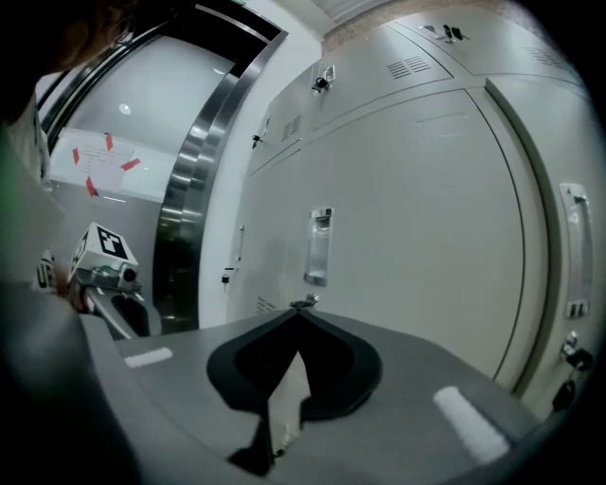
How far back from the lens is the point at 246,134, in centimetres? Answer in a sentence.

The range from the camera to the point at 246,134 is 49.4 centimetres.

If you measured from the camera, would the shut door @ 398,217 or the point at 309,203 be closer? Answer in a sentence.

Between the point at 309,203 and the shut door @ 398,217, the nearer to the camera turns out to be the shut door @ 398,217.

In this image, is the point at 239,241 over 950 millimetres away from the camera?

nope

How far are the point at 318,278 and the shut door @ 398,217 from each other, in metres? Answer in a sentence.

The Euclidean distance from the point at 318,278 to the shut door @ 398,217 measures 0.123 metres.

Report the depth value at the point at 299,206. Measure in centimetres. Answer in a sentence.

The estimated depth of the point at 299,206 from the camera is 24.3 centimetres.

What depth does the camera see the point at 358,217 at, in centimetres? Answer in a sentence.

The point at 358,217 appears at a camera distance of 16.3 centimetres.

